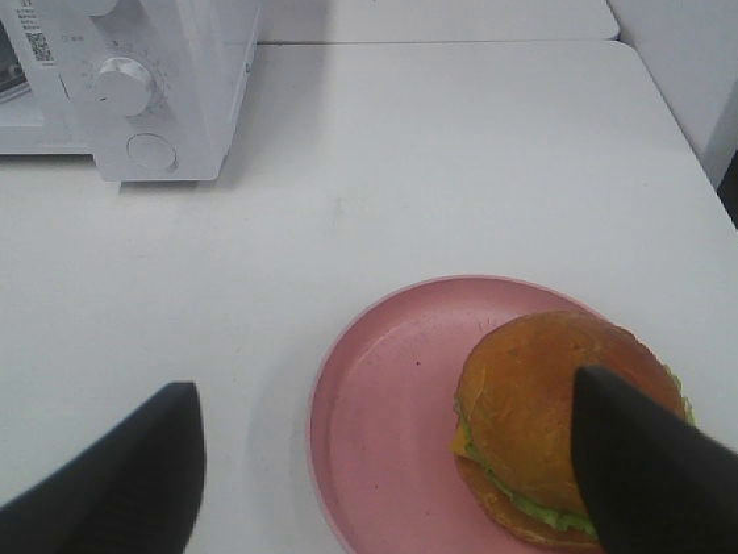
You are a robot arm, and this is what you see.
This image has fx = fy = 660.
Question: Give me the direct distance from the burger at (524, 402) to the pink plate at (379, 442).
Answer: 116 mm

Question: Give me the difference in range between the spot at (671, 46) and the pink plate at (379, 442), the first being farther.
Answer: 219 mm

Question: Please estimate how far the spot at (415, 455) lies from the spot at (183, 159).
Answer: 288 mm

